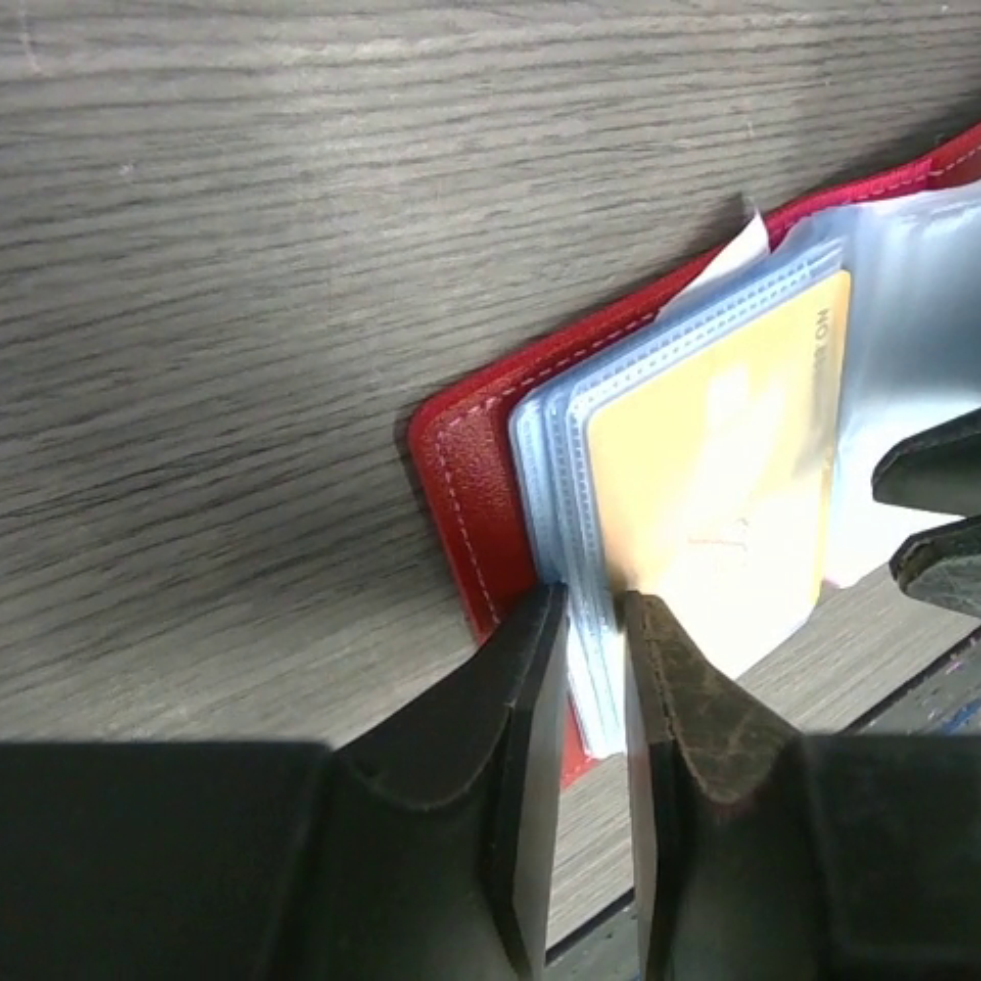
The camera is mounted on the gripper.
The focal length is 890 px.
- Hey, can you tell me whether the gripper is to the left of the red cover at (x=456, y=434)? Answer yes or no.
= no
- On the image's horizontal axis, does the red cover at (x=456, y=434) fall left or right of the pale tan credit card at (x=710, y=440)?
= left
